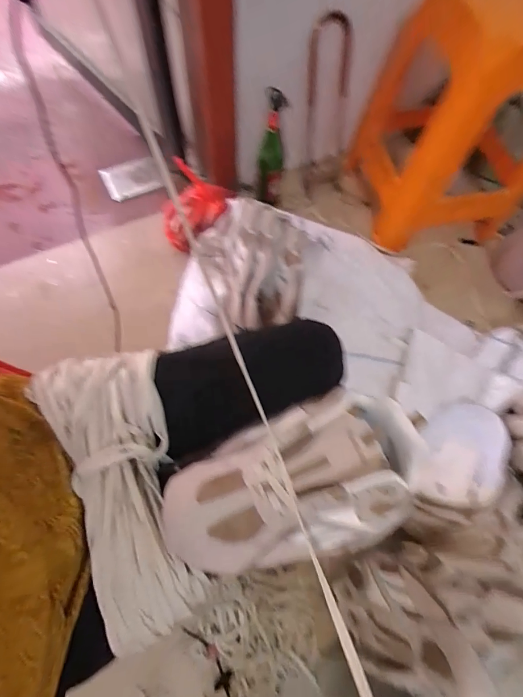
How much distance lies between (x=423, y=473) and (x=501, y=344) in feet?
1.146

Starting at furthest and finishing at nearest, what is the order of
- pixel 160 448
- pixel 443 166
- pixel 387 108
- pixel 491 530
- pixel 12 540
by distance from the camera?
pixel 387 108 > pixel 443 166 > pixel 491 530 > pixel 160 448 > pixel 12 540

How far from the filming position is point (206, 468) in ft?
1.171

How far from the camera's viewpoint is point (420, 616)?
19.24 inches

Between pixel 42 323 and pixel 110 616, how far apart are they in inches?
26.53

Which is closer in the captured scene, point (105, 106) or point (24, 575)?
point (24, 575)

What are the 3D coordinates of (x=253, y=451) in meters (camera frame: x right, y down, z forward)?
(-0.008, 0.105, 0.356)

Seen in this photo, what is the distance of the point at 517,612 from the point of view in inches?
17.94

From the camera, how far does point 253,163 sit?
985 millimetres

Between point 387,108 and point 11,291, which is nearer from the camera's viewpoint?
point 11,291

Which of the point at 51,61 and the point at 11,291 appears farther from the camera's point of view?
the point at 51,61

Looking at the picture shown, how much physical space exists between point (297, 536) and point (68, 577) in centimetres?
20.8

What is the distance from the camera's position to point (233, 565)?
326mm

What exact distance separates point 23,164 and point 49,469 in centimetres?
94.5

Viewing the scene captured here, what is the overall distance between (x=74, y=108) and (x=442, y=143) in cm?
112.9

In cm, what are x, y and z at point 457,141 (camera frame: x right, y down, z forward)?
(42.9, -45.3, 75.7)

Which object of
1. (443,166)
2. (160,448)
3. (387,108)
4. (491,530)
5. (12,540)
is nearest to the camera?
(12,540)

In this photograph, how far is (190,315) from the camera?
72.7 centimetres

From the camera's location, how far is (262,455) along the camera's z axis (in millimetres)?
348

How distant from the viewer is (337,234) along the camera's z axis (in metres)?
0.749

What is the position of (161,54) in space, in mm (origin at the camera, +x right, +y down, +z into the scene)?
(-212, -624, 737)

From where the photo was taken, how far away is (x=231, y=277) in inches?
26.36

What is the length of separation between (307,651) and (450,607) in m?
0.263
